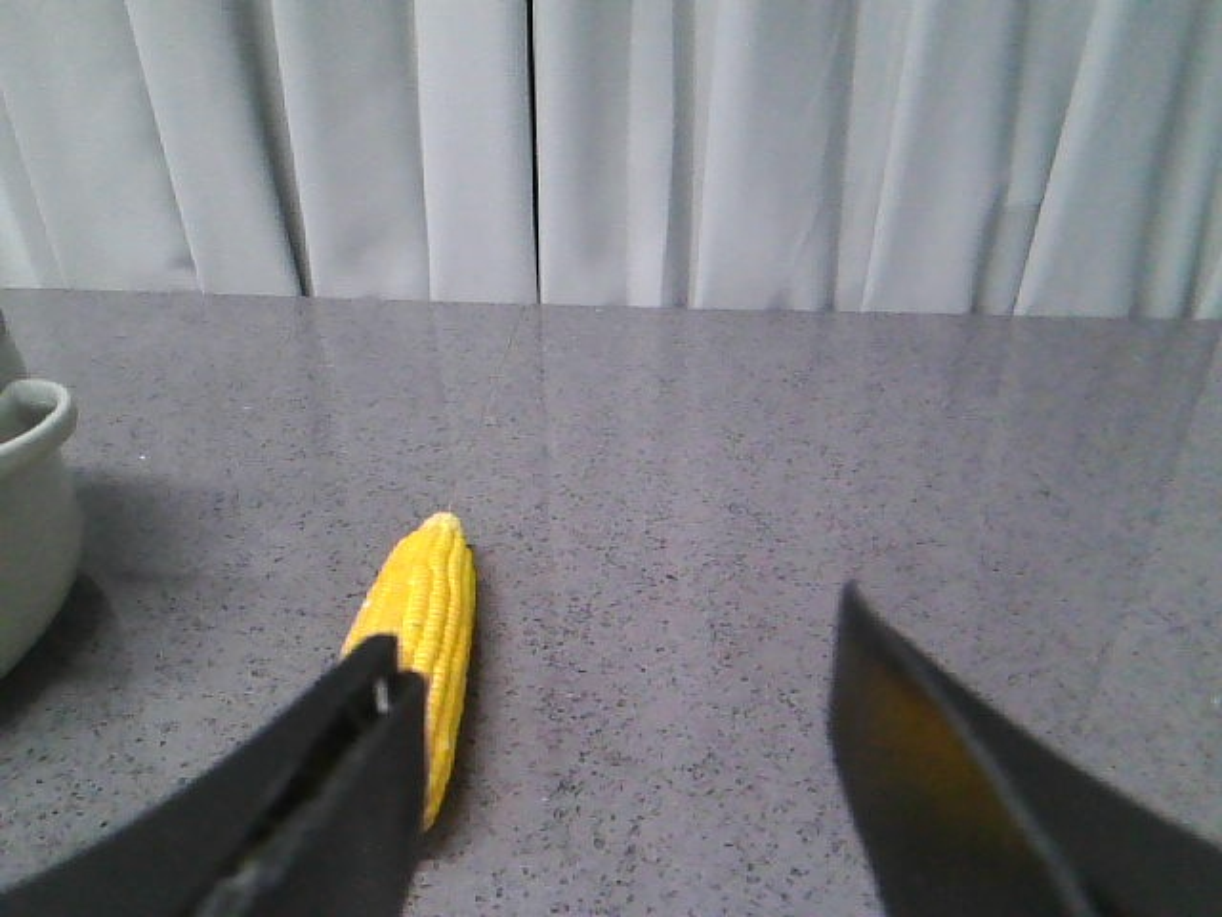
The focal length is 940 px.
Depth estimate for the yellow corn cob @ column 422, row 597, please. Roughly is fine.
I'd estimate 38cm.
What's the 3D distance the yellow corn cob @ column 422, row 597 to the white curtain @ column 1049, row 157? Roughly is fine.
~59cm
